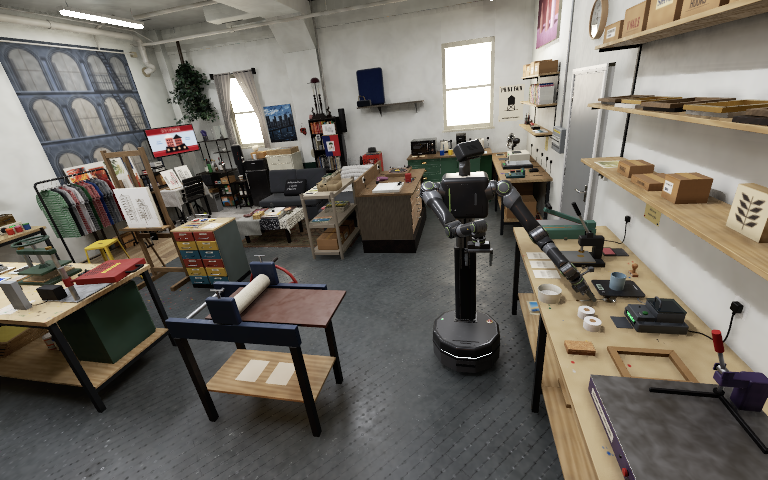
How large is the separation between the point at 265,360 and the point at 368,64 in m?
5.646

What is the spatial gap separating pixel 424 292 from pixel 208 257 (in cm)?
256.5

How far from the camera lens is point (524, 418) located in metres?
2.160

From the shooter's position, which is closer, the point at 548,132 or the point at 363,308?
the point at 363,308

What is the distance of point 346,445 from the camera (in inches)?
83.32

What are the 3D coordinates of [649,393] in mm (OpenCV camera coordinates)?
(936, 541, 1182)

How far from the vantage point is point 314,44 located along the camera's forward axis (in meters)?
6.205

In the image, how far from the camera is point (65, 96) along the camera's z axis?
17.556ft

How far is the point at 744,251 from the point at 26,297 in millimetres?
3939

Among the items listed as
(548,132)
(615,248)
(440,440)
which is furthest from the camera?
(548,132)

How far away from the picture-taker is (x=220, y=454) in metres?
2.149

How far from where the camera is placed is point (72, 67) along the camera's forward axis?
545.5 cm

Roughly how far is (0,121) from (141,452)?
5328 mm

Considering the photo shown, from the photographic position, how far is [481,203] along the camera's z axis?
2087mm

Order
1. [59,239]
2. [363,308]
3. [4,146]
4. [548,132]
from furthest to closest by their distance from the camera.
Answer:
[59,239] → [4,146] → [548,132] → [363,308]

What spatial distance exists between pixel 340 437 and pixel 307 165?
19.647 ft

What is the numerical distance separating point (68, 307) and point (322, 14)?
540.7 centimetres

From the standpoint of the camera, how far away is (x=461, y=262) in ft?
8.195

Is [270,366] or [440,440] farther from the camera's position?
[270,366]

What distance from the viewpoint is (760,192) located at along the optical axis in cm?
109.5

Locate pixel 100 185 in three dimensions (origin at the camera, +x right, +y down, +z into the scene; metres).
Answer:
(-4.323, -0.831, 5.113)

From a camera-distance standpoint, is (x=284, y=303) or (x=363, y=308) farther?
(x=363, y=308)

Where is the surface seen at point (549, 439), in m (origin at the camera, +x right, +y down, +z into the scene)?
(0.996, 1.201, 2.018)
